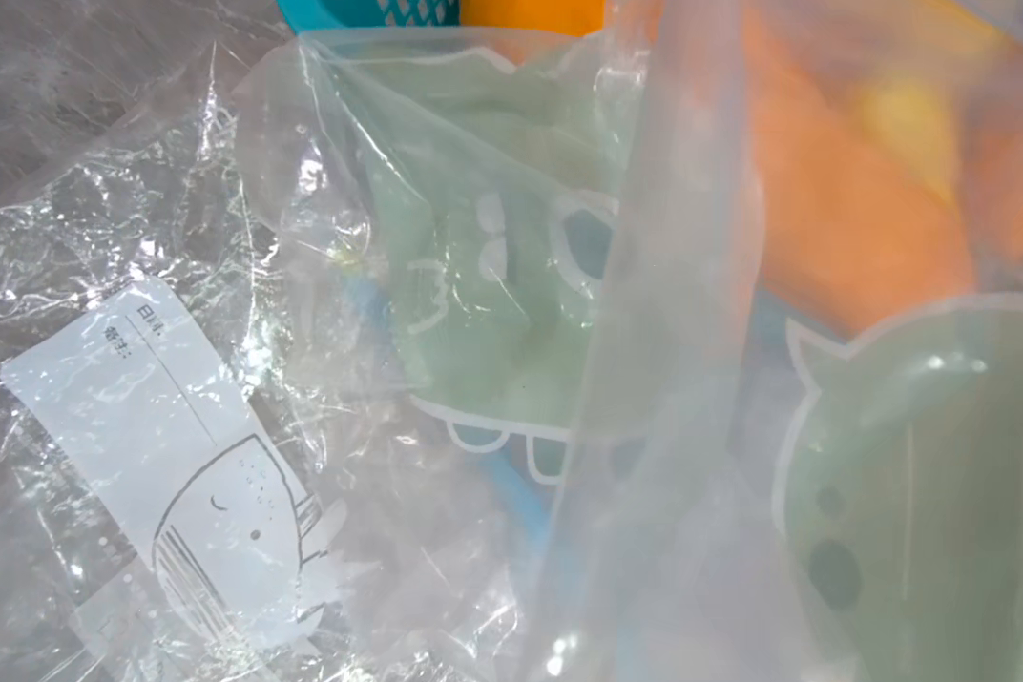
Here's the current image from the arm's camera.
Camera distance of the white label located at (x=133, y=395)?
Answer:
Roughly 284 mm.
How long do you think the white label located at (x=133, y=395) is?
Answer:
Roughly 166 mm.
